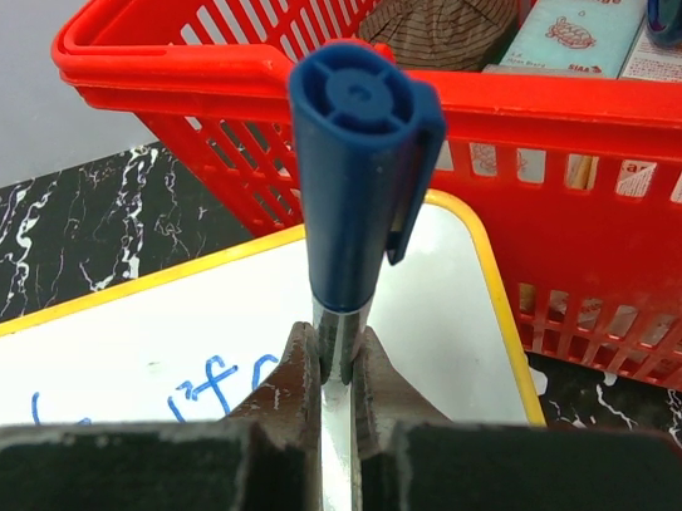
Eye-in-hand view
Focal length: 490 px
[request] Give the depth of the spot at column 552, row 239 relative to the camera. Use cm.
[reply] 19.4
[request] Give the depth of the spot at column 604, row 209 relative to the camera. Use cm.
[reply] 16.7
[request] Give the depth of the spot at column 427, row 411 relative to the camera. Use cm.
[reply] 8.3
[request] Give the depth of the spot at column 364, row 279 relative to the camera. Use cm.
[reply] 7.3
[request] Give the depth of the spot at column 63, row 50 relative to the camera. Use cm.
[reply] 20.6
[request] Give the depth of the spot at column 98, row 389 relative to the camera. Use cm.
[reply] 21.3
